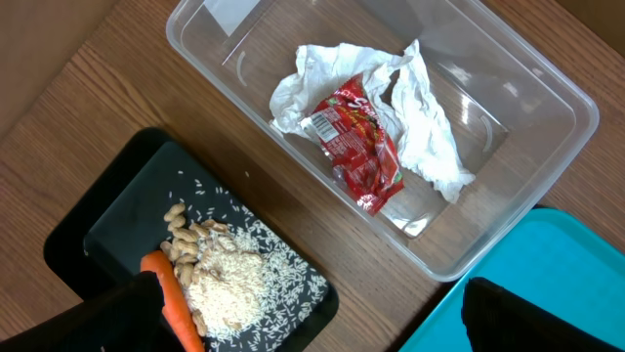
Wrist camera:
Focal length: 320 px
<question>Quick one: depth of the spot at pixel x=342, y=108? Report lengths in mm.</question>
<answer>The spot at pixel x=342, y=108 sits about 285 mm away.</answer>
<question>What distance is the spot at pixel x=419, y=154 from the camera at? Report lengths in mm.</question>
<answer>It's about 316 mm away.</answer>
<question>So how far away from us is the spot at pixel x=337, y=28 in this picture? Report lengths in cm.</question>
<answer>I'd say 34.6 cm.</answer>
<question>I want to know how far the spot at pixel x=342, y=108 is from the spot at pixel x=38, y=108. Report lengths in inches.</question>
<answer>They're about 14.0 in apart.</answer>
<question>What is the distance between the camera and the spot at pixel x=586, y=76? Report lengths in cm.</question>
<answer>About 33.5 cm.</answer>
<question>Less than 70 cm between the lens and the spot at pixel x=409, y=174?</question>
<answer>yes</answer>
